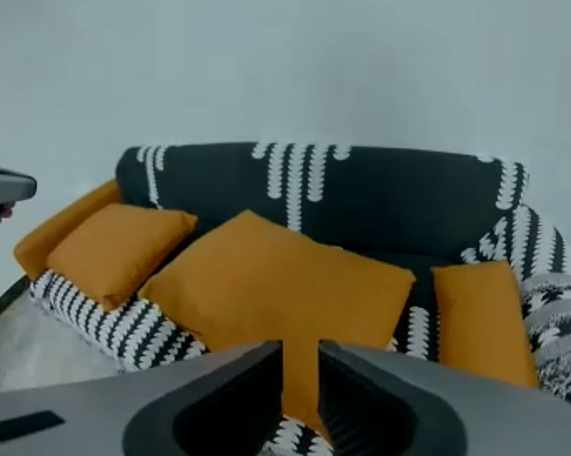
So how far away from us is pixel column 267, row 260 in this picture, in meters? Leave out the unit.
0.521
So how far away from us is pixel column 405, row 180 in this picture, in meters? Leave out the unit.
0.606
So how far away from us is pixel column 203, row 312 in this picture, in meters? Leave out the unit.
0.457
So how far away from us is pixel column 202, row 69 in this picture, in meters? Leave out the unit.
0.706
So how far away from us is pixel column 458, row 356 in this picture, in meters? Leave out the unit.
0.339
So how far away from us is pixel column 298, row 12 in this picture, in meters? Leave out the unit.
0.515
